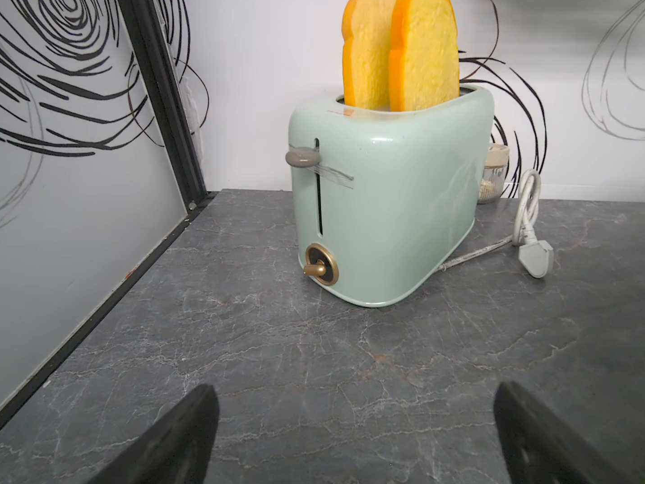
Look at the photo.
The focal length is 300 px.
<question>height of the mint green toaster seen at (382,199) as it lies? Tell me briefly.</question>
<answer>The mint green toaster seen at (382,199) stands 16 cm high.</answer>
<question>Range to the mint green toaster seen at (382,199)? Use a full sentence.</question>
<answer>The mint green toaster seen at (382,199) lies at roughly 22 cm from the camera.</answer>
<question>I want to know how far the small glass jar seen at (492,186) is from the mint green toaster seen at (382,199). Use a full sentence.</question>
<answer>distance from the small glass jar seen at (492,186) to the mint green toaster seen at (382,199) is roughly 29 cm</answer>
